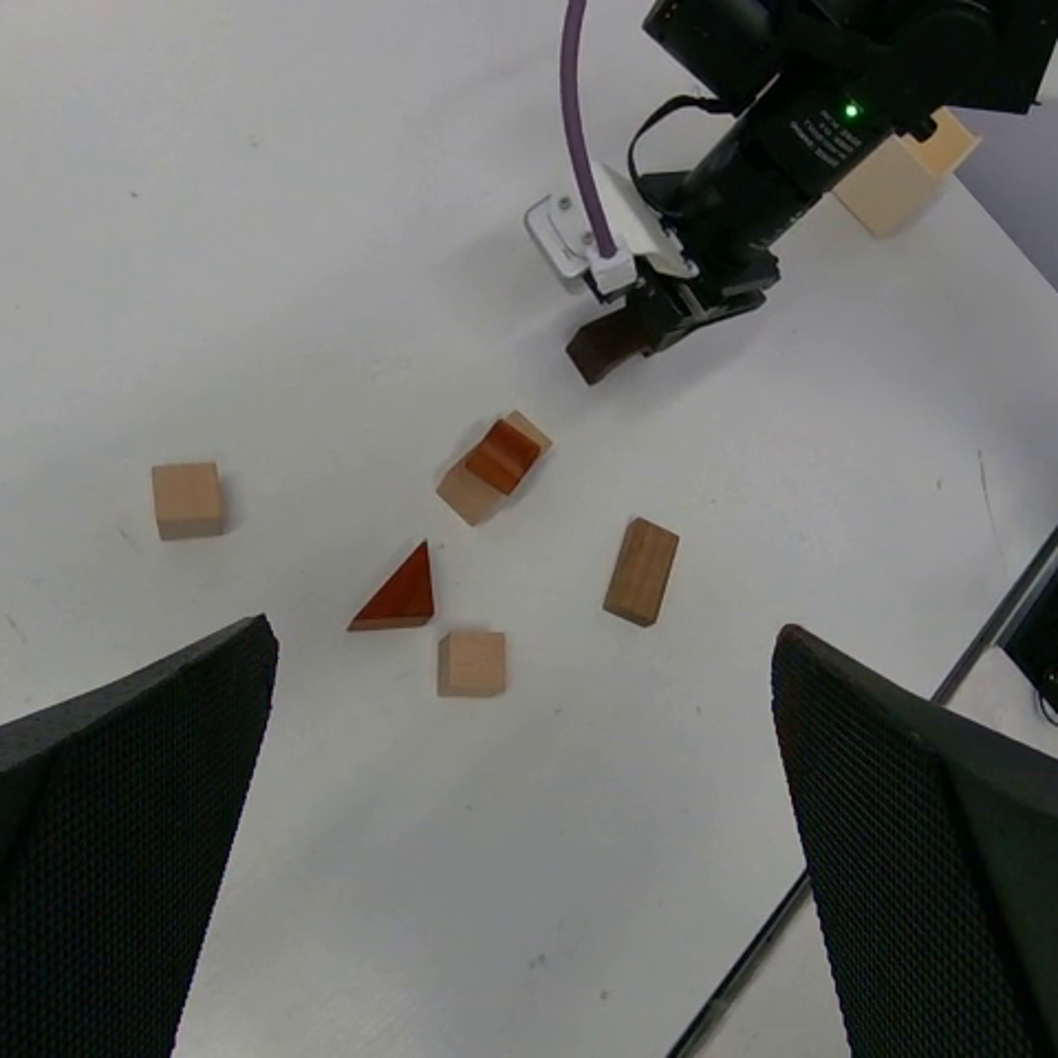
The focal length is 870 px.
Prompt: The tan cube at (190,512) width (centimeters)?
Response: Approximately 3.2 cm

